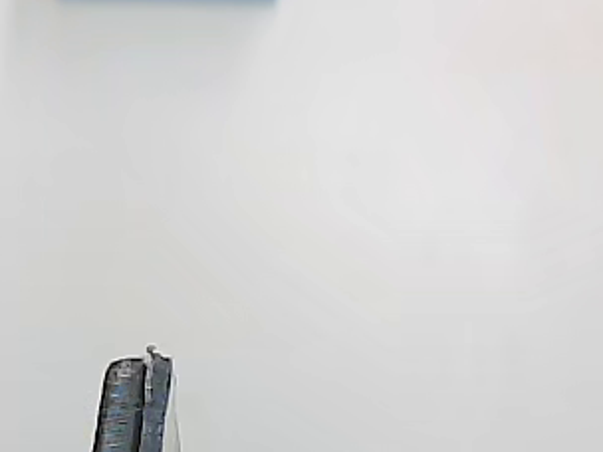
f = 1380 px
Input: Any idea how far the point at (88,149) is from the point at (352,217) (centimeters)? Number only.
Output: 5.6
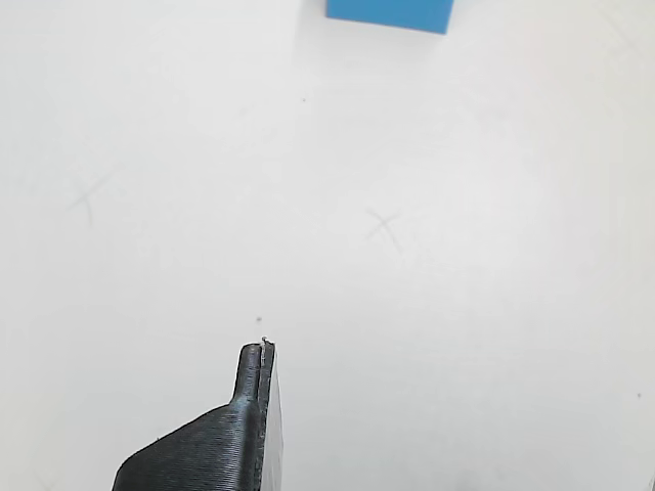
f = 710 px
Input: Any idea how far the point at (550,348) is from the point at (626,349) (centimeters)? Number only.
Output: 3.0
